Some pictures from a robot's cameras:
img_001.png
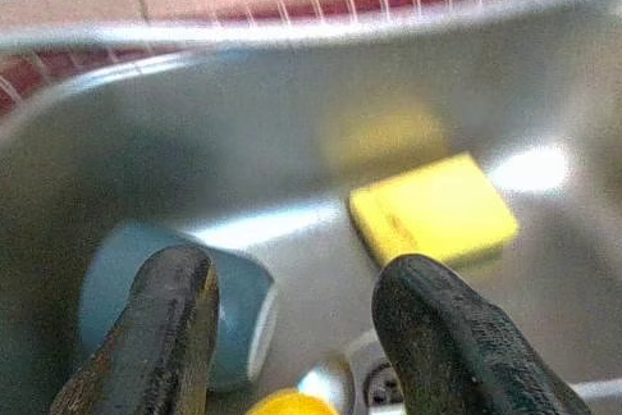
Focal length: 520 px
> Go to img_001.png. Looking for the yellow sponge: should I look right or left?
Right
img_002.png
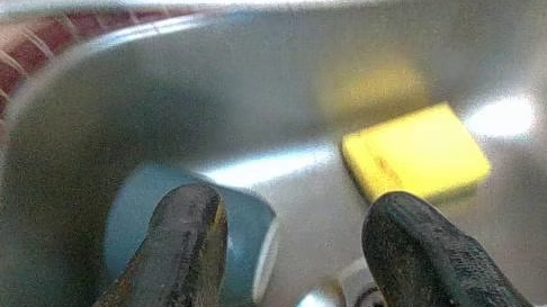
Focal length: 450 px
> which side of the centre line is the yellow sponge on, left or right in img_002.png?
Right
